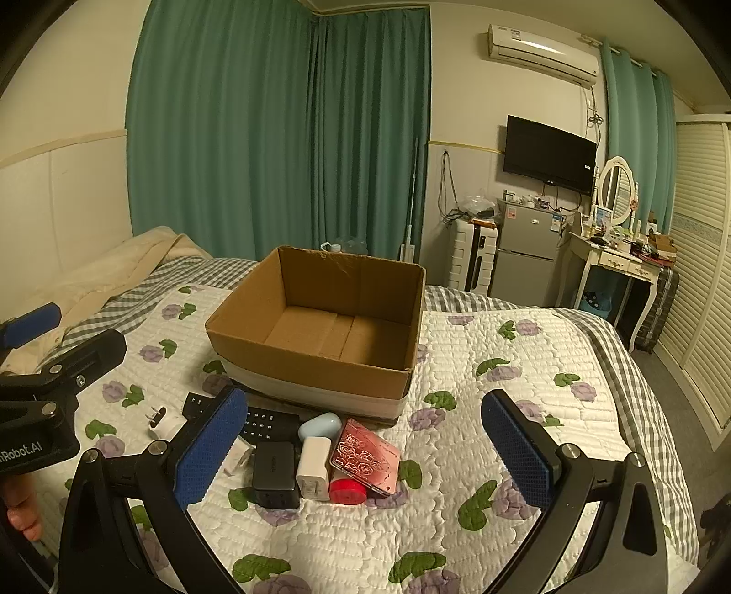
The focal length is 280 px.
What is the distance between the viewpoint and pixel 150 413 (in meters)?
0.263

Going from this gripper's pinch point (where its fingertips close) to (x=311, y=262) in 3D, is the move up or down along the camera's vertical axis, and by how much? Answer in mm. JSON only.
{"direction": "up", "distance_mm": 101}

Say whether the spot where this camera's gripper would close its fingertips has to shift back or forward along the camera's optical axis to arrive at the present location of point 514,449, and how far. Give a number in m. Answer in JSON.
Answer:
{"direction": "back", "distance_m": 0.056}

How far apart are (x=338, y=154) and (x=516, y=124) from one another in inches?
55.20

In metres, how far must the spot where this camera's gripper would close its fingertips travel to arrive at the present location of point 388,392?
0.135

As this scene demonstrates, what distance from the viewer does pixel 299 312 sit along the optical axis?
17.76 inches

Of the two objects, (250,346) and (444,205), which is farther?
(444,205)

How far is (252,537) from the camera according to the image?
0.172m

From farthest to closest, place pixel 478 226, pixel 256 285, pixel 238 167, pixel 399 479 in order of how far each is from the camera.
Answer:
pixel 478 226
pixel 238 167
pixel 256 285
pixel 399 479

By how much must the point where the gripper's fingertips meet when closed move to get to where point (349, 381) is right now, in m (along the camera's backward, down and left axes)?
(-0.126, 0.032, 0.016)

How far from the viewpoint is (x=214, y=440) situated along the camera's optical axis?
74mm

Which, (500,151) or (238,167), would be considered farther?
(500,151)

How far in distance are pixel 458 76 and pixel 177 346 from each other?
2.319 m

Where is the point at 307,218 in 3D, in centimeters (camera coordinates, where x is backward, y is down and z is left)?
(-223.5, -73.6, 48.0)

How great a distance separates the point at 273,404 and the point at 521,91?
7.723ft

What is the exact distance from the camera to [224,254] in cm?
139.3

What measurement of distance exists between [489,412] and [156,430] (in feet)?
1.038

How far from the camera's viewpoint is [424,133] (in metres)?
1.782

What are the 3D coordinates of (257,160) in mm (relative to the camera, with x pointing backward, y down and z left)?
(-1452, -890, 654)

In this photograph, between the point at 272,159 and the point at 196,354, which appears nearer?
the point at 196,354

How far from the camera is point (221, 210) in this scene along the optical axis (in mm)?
1292

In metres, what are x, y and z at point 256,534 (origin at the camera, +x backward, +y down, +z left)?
(-0.176, 0.202, 0.096)

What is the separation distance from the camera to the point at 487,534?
0.151 m

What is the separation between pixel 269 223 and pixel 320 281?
152.5 centimetres

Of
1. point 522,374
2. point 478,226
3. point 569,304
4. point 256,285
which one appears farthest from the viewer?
point 569,304

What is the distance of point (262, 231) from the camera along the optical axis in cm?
168.6

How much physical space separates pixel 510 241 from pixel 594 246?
578 mm
